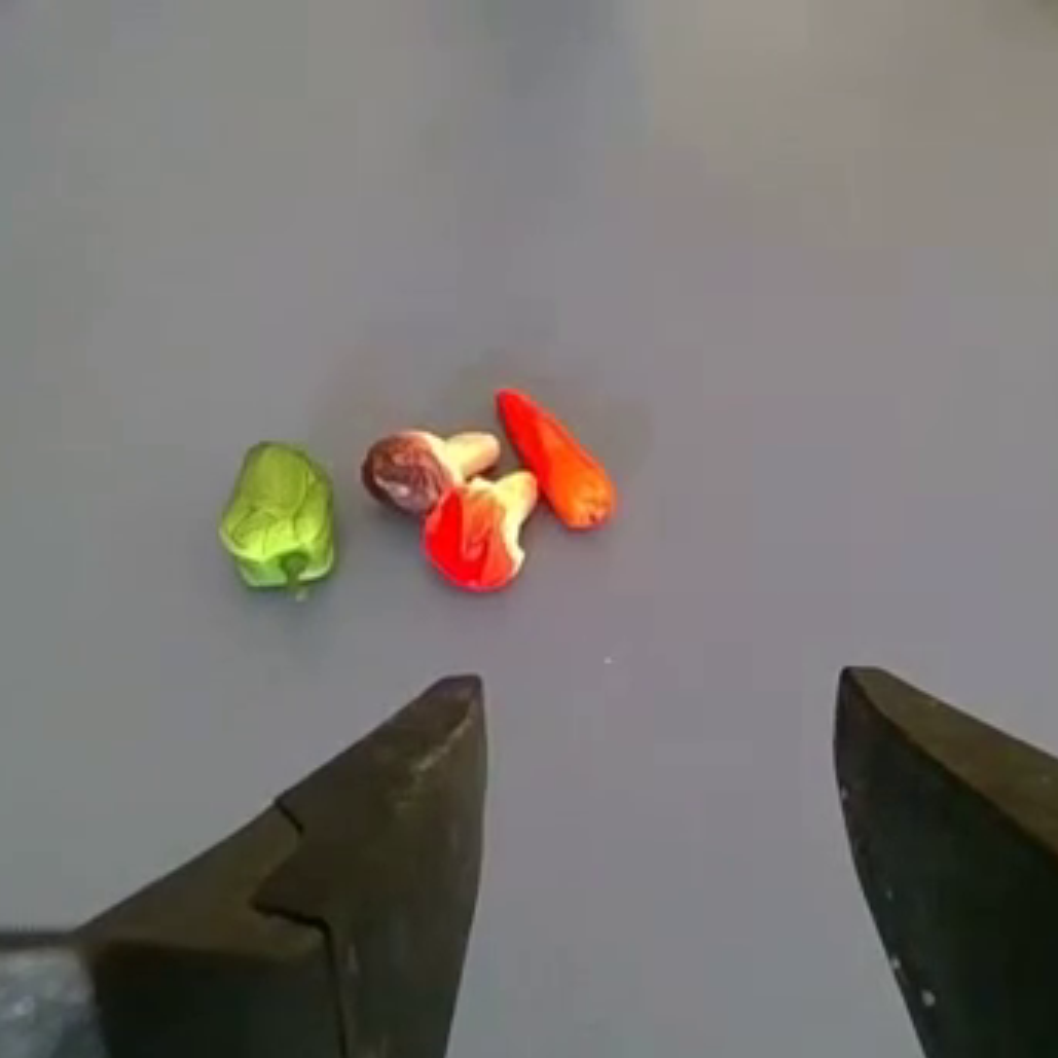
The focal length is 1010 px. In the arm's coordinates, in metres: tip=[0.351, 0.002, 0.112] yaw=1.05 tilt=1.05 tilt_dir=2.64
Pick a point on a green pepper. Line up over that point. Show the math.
Green pepper: at (279, 513)
Going straight down, the gripper lands at: (620, 1010)
Error right in the image: about -0.080 m
Error up in the image: about 0.105 m
Image right, in the arm's axes = (cos(yaw), sin(yaw)) = (cos(1.05), sin(1.05)) = (0.498, 0.867)
Image up, in the arm's axes = (-sin(yaw), cos(yaw)) = (-0.867, 0.498)
Move = error right * image right + error up * image up = -0.080 * (0.498, 0.867) + 0.105 * (-0.867, 0.498) = (-0.131, -0.017) m
New position = tip + move = (0.351, 0.002) + (-0.131, -0.017) = (0.220, -0.015) m
Distance to move = sqrt((-0.131)^2 + (-0.017)^2) = 0.132 m
Lined up already (within 0.02 m)? 0.132 >= 0.02, so no
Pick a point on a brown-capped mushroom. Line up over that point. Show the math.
Brown-capped mushroom: at (414, 467)
Going straight down, the gripper lands at: (620, 1010)
Error right in the image: about -0.048 m
Error up in the image: about 0.120 m
Image right, in the arm's axes = (cos(yaw), sin(yaw)) = (cos(1.05), sin(1.05)) = (0.498, 0.867)
Image up, in the arm's axes = (-sin(yaw), cos(yaw)) = (-0.867, 0.498)
Move = error right * image right + error up * image up = -0.048 * (0.498, 0.867) + 0.120 * (-0.867, 0.498) = (-0.128, 0.018) m
New position = tip + move = (0.351, 0.002) + (-0.128, 0.018) = (0.223, 0.020) m
Distance to move = sqrt((-0.128)^2 + 0.018^2) = 0.129 m
Lined up already (within 0.02 m)? 0.129 >= 0.02, so no
